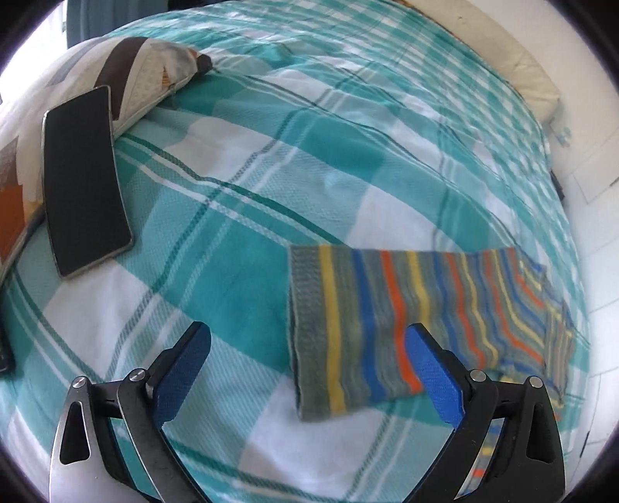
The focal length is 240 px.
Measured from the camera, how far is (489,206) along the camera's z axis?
0.852 feet

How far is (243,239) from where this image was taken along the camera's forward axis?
15.1cm

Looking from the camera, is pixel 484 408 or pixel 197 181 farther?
pixel 197 181

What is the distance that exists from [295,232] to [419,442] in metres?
0.19

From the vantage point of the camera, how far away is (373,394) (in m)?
0.13

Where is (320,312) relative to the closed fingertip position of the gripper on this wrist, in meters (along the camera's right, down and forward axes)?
(0.009, 0.000, 0.011)

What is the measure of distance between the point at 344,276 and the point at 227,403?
0.358ft

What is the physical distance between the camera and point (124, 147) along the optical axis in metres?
0.16

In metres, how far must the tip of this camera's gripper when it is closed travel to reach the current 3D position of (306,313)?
0.009

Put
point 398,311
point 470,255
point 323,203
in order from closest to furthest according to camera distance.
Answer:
point 398,311 < point 323,203 < point 470,255

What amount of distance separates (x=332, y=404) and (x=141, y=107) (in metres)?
0.29

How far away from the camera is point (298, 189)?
0.589 feet

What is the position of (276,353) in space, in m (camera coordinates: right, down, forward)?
(-0.017, 0.057, 0.132)

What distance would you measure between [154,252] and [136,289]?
0.03 metres

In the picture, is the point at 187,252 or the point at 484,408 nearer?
the point at 484,408

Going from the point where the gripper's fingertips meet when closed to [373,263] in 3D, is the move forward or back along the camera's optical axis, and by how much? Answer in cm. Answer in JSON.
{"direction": "forward", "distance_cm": 3.7}

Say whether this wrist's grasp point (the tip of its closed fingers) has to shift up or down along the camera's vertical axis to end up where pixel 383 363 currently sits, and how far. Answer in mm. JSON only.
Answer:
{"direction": "down", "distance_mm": 36}

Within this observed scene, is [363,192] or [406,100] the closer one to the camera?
[363,192]

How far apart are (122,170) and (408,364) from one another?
272 mm

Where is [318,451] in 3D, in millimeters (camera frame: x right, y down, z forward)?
(7, 120, 111)

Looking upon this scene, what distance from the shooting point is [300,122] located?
20.9 centimetres

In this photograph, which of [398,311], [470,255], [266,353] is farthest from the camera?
[470,255]

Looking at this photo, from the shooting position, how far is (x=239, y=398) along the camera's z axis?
118mm

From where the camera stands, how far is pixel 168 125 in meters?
0.18

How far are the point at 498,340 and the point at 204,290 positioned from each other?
0.892ft

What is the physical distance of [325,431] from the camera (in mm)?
117

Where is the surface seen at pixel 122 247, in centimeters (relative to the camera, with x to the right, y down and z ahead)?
(-13.0, -0.6, 13.2)
